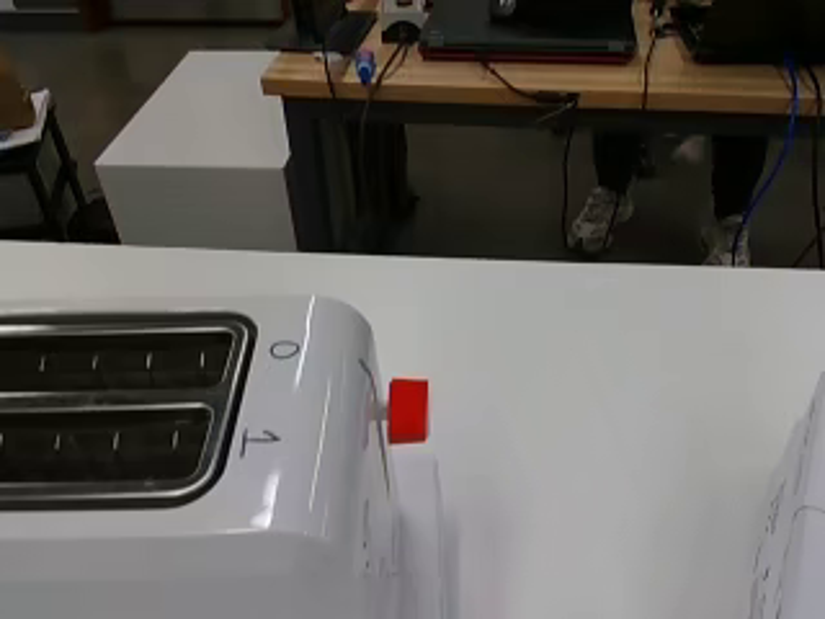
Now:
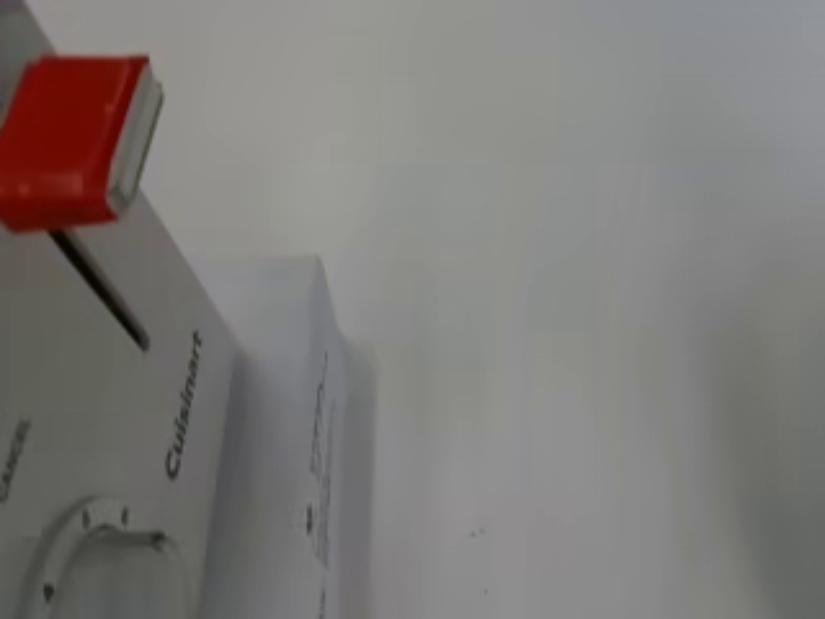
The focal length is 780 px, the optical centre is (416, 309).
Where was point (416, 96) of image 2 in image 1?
[506, 378]
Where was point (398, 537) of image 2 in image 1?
out of view
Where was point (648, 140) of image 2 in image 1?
[643, 421]
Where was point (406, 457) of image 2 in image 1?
[501, 591]
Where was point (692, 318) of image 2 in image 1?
[663, 529]
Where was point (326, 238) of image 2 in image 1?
[453, 460]
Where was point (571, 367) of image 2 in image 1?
[594, 550]
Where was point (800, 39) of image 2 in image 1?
[738, 367]
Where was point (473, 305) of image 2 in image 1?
[539, 509]
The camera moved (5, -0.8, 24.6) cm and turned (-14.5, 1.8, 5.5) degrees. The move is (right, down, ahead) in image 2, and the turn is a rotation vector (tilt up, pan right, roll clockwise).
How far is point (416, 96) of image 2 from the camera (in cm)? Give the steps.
Same point in image 1: (506, 378)
Lens distortion: small
Corrected for the turn = (506, 378) rotated by (14.5, -1.8, -5.5) degrees = (479, 172)
Parallax in y = 172 - 96 = 76 px
Pixels from centre = 172 - 309 = -137 px
Depth = (focal length × move down - pixels from centre × move ahead) / parallax = (780 × (-0.8) - (-137) × 24.6) / 76 = (-624 - (-3370.2)) / 76 = 2746.2 / 76 = 36.1 cm
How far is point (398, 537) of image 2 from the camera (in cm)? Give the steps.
Same point in image 1: out of view, so can't triangulate
Depth ≈ 24.4 cm
